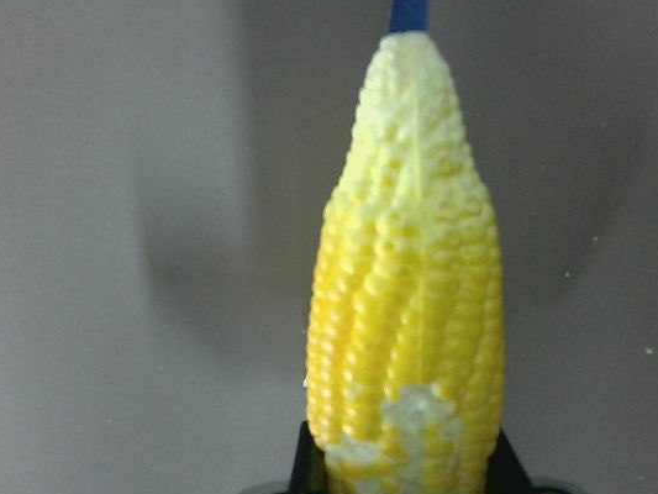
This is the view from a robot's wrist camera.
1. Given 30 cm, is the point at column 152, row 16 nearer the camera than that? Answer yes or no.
yes
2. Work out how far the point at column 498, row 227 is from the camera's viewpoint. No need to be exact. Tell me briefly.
It's roughly 17 cm from the lens.
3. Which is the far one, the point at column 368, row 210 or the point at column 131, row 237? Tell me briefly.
The point at column 131, row 237 sits farther back.
